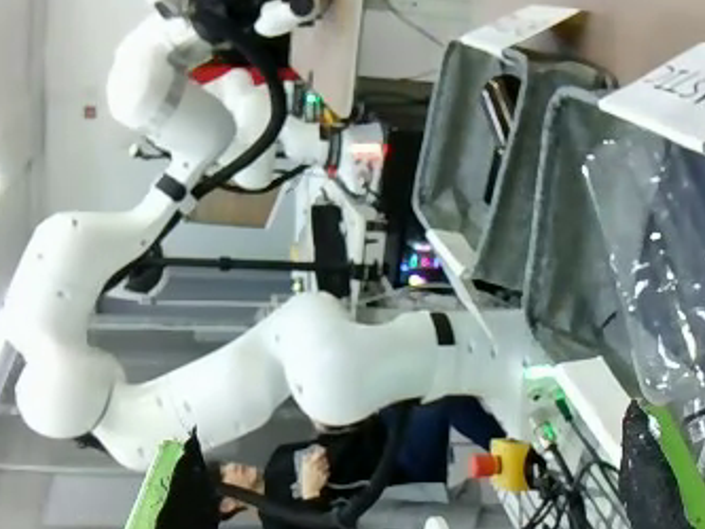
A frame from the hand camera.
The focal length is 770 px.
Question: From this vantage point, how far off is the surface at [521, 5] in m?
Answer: 0.88 m

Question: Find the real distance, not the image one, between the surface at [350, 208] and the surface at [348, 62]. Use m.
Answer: 0.41 m

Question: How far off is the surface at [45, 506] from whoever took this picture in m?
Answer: 3.63 m

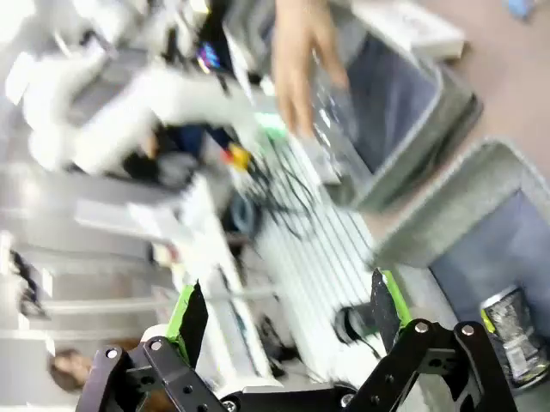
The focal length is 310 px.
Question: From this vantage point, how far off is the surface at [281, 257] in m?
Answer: 0.92 m

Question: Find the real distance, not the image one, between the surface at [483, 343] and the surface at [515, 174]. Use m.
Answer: 0.28 m

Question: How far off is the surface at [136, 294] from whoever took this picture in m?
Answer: 2.36 m

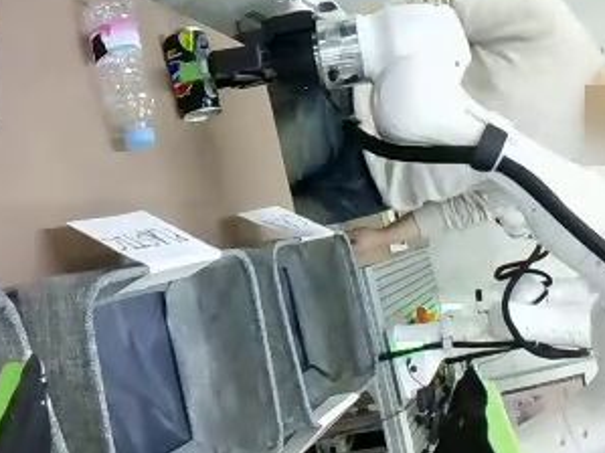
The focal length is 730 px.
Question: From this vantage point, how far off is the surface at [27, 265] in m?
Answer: 0.58 m

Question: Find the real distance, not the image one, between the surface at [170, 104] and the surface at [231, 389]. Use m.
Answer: 0.36 m

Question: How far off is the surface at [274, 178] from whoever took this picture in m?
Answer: 1.14 m

